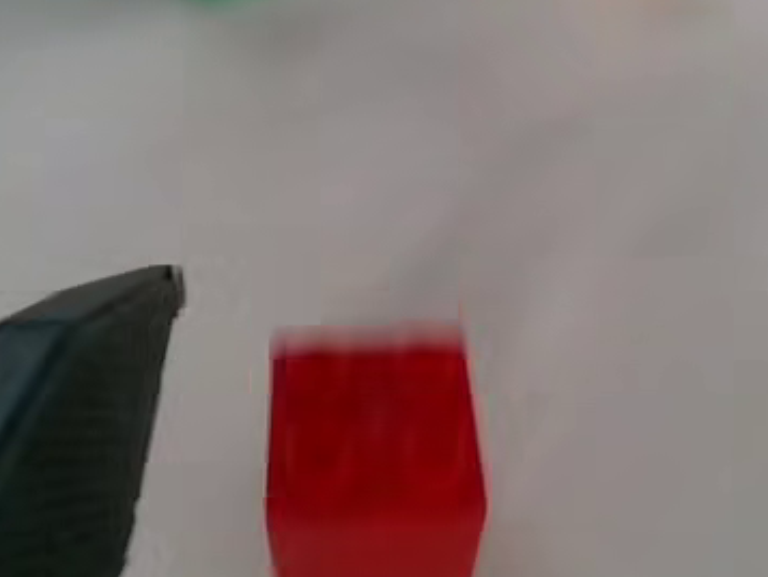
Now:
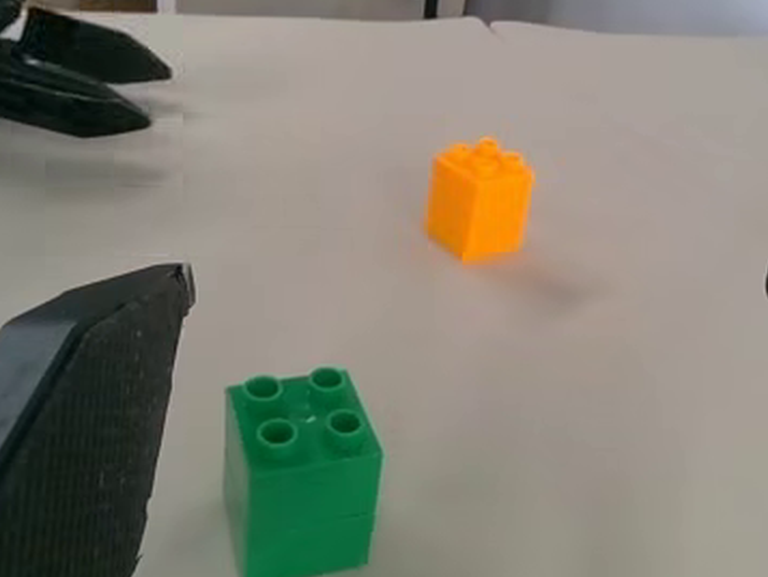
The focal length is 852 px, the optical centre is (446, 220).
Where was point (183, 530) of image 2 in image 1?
[244, 194]
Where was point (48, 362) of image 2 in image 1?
on the gripper
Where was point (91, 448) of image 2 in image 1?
on the gripper
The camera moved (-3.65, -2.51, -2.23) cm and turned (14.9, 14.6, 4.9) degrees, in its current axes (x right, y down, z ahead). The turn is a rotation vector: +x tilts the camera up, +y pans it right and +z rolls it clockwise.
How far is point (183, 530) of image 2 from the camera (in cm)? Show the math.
Match in image 1: (244, 194)
Lens distortion: small
Corrected for the turn = (244, 194) rotated by (-14.9, -14.6, -4.9) degrees = (-9, 460)
Shift in x = -9 - 183 = -192 px
Pixels from centre = -9 - 446 = -455 px
Depth = (focal length · move right - pixels from centre · move ahead) / shift = (852 · (-3.65) - (-455) · (-2.23)) / (-192) = (-3109.8 - 1014.65) / (-192) = -4124.45 / (-192) = 21.5 cm
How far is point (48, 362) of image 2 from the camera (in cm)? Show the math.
Match in image 1: it moves with the camera, so can't triangulate
Depth by eye ≈ 7.0 cm
